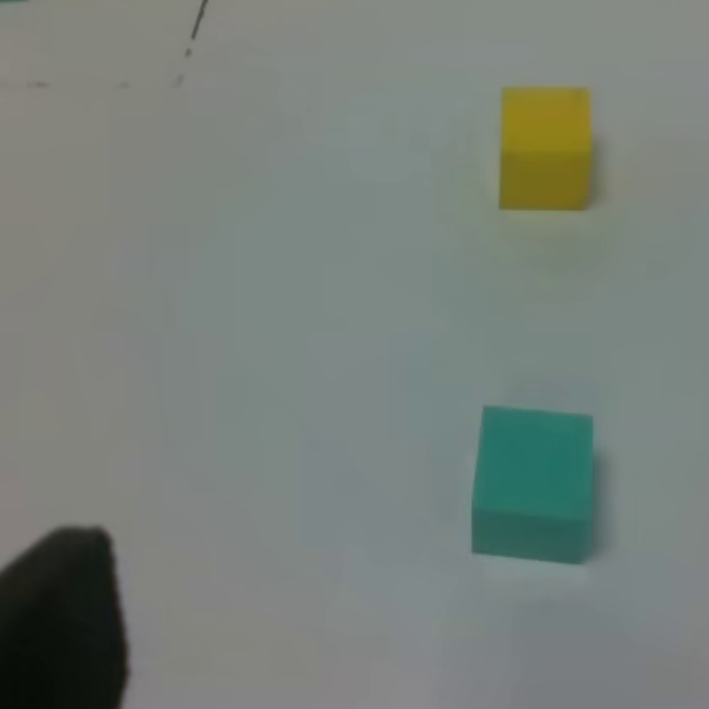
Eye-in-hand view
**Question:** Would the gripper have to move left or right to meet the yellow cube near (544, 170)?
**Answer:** right

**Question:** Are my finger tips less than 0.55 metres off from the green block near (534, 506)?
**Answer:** yes

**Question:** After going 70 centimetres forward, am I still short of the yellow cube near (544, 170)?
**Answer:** no

